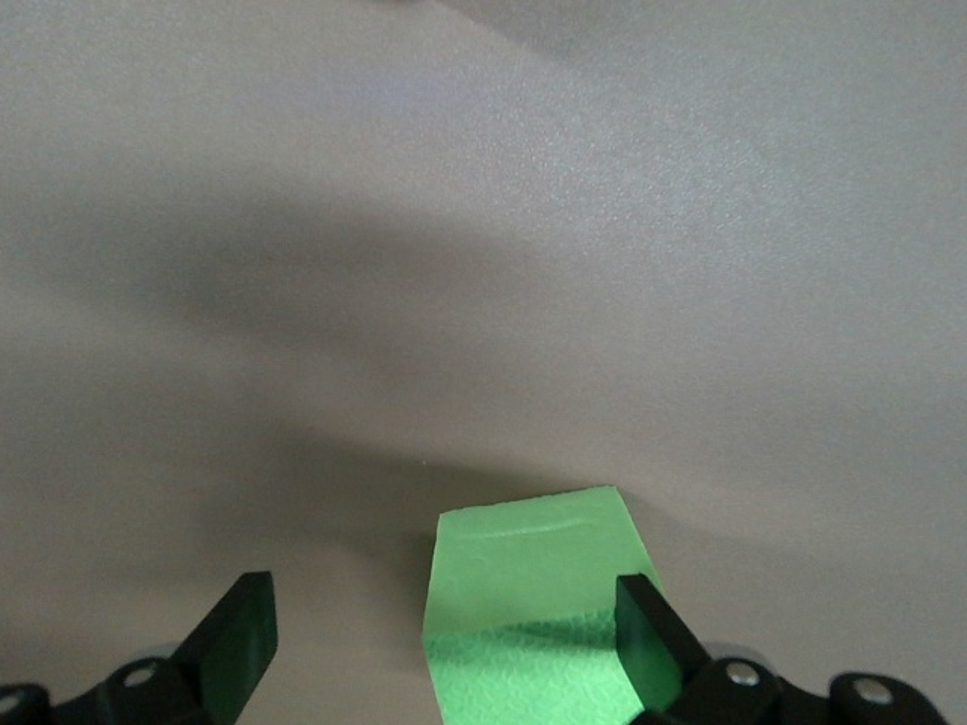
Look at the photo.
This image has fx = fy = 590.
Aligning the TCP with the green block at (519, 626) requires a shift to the right.
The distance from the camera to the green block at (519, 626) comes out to 136 millimetres.
